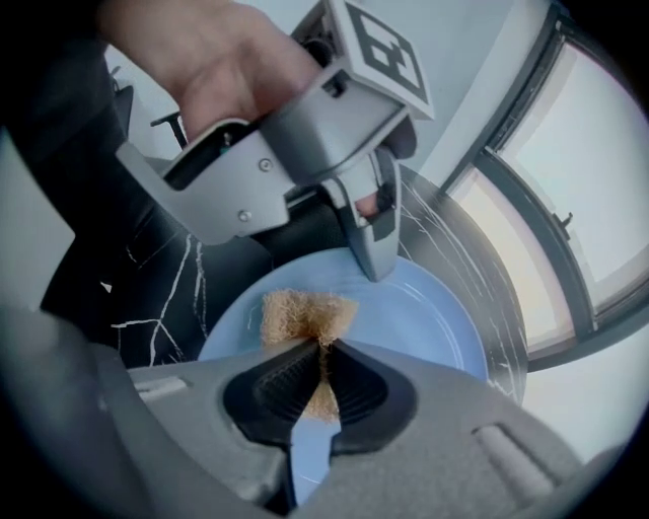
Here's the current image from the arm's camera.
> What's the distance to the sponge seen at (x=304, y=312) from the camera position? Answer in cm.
9.1 centimeters
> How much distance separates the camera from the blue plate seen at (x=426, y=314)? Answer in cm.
14.0 centimeters
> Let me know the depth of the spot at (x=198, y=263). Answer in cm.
12.6 centimeters
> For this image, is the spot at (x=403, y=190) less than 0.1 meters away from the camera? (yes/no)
no
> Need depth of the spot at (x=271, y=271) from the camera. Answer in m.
0.140 meters
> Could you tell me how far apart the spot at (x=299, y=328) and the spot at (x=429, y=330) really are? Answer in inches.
5.4 inches
